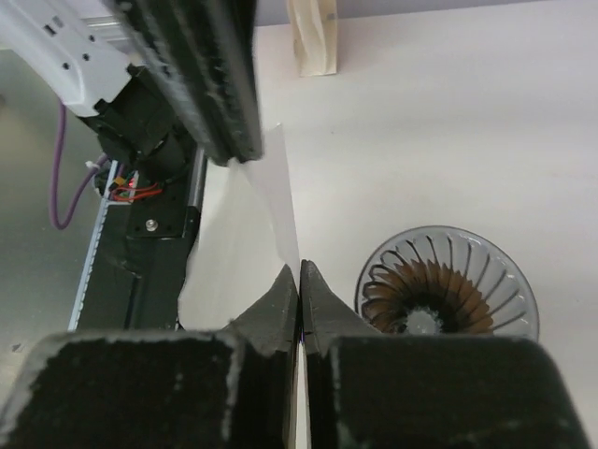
Assess if the point at column 50, row 18 is at a larger distance from the camera than the point at column 421, row 350. True or false?
Answer: true
Assess if the point at column 434, row 218 is at a larger distance from the camera than the point at column 118, row 36. True or false?
Answer: false
Assess if the point at column 123, row 69 is at a larger distance from the camera than the point at column 149, row 287. True or false?
Answer: false
how far away is the point at column 504, row 31 from the camera in this shot
No need to be exact.
Answer: 518 millimetres
Distance between the point at column 118, row 36 and the point at column 434, row 218 please
No need to be exact.
Answer: 588 millimetres
